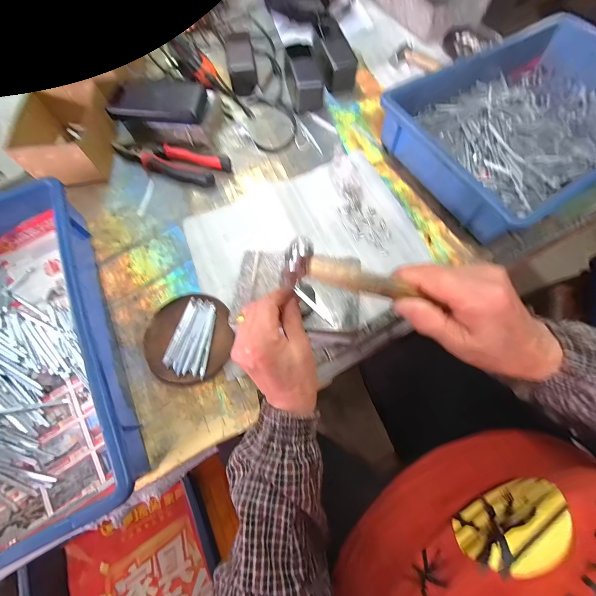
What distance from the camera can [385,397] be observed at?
47.0 centimetres

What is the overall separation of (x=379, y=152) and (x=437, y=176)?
125 millimetres

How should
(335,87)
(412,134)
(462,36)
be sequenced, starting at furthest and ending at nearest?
1. (462,36)
2. (335,87)
3. (412,134)

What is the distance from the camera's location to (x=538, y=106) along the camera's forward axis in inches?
19.69

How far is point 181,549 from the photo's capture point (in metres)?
0.51

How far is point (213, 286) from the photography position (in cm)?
40.0

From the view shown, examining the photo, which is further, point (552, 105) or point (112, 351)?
point (552, 105)

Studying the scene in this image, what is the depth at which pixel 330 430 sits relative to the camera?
2.740ft

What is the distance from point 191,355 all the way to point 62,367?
168 mm

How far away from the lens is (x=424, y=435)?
43.3 centimetres

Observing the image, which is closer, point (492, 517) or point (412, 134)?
point (492, 517)

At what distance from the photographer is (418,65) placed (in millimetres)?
581

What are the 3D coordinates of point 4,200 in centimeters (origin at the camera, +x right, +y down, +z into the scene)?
(-40.0, -13.3, 37.8)

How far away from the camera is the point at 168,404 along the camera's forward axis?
347 millimetres

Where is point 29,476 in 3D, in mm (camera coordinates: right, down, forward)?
(-302, 201, 312)

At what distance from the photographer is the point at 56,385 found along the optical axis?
348 mm

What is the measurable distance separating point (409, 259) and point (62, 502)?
20.47 inches

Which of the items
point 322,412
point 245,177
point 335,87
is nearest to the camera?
point 245,177

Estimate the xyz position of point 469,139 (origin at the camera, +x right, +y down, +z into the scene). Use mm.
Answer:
(301, -279, 487)

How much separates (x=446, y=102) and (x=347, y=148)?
0.650 feet

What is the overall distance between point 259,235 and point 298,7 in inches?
23.16

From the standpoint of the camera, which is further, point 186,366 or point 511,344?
point 186,366

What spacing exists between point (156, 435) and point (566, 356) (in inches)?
16.00
